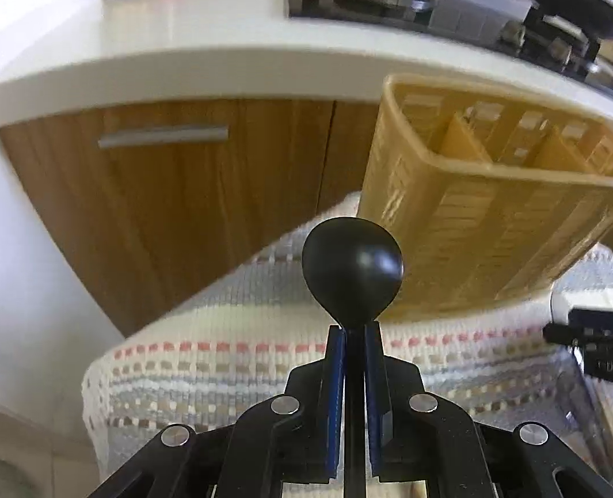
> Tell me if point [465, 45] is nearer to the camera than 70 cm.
Yes.
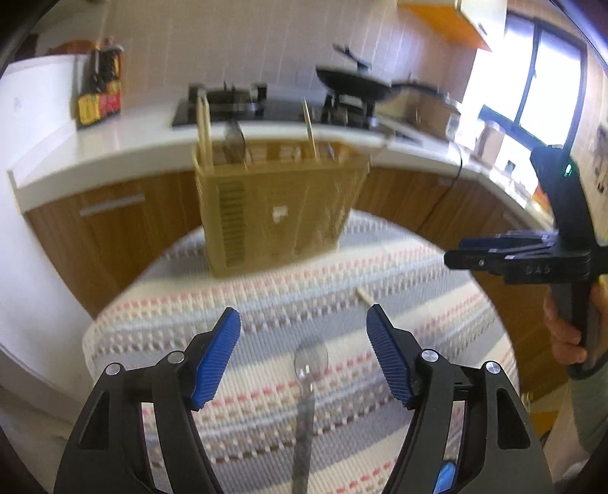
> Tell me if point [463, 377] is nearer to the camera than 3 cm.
No.
